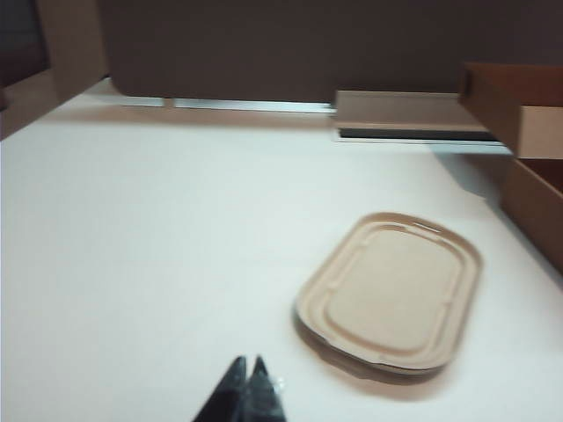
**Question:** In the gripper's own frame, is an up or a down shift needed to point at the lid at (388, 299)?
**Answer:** Move the gripper down.

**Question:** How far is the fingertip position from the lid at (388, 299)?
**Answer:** About 253 mm from the lid at (388, 299).

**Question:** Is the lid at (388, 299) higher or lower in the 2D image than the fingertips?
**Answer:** In the 2D image, the lid at (388, 299) appears higher than the fingertips.

